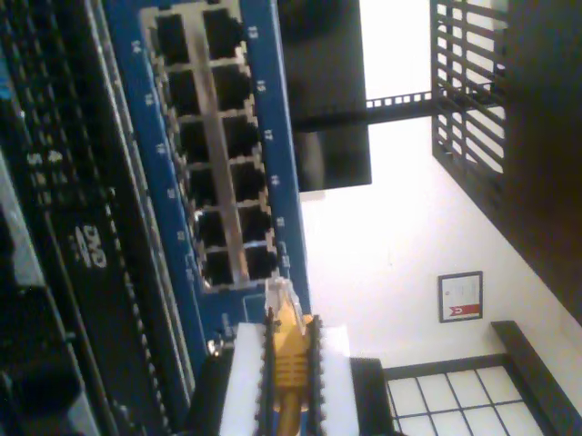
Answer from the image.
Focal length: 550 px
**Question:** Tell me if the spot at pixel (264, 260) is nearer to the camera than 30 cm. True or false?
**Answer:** true

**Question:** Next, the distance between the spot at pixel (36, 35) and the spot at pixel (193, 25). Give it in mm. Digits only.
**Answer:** 38

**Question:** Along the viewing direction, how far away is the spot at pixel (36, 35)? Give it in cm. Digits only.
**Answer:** 13.4

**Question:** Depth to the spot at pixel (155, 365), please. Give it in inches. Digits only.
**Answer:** 7.0

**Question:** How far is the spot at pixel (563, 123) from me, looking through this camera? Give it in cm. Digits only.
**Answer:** 30.8

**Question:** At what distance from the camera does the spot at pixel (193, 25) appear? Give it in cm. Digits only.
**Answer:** 14.5

